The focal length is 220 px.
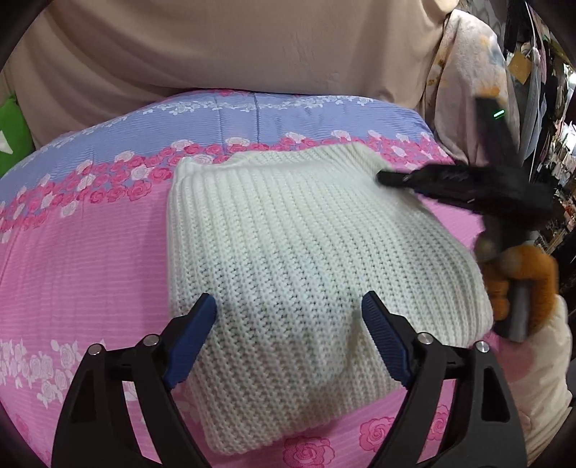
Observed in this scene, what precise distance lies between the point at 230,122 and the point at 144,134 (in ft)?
0.532

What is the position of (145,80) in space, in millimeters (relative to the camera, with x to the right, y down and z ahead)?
(-344, -376, 356)

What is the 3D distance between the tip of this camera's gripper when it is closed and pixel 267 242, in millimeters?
34

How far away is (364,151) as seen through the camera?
0.239m

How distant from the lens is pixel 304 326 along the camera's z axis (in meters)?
0.113

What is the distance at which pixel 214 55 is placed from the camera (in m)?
0.348

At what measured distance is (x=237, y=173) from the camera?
18.3 centimetres

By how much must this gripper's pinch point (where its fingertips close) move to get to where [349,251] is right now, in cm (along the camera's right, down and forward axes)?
(4.1, -2.4, 1.1)

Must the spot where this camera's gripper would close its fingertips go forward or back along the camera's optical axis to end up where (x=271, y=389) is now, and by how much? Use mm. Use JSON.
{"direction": "back", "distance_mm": 33}

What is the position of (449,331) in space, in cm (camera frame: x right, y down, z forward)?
(10.9, 6.5, 10.9)

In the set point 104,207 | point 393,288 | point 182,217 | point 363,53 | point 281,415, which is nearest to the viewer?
point 281,415

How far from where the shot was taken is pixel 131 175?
0.251 m

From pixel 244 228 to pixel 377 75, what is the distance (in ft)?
1.933

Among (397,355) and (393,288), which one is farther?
(393,288)

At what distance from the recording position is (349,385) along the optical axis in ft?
0.340

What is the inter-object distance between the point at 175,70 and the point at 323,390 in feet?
1.939

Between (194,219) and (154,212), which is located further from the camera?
(154,212)

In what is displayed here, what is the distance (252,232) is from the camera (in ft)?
0.473

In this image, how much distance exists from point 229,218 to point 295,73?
482 mm

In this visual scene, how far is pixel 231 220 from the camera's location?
148mm

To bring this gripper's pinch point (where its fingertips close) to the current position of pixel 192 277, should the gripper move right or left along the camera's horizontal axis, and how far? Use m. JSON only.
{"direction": "left", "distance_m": 0.058}

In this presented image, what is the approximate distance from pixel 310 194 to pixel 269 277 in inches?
3.07

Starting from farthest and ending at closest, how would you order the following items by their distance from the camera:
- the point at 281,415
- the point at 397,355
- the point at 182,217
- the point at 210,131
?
1. the point at 210,131
2. the point at 182,217
3. the point at 281,415
4. the point at 397,355

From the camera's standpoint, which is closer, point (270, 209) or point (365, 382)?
point (365, 382)

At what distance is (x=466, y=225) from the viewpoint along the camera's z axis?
297 mm

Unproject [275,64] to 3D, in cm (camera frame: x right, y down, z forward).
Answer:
(-2.6, -39.7, 40.7)

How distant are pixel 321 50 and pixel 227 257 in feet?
1.764
